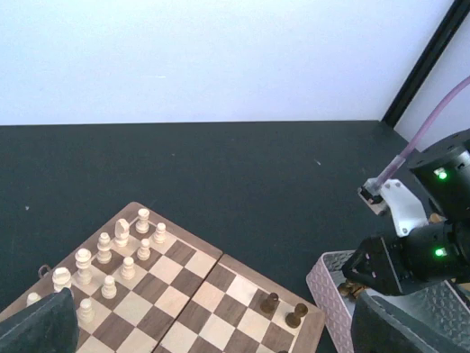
Distance of the board seen at (183, 335) from the gripper fingertips?
A. 55.2 cm
B. 104.8 cm
C. 29.1 cm
D. 198.8 cm
Answer: C
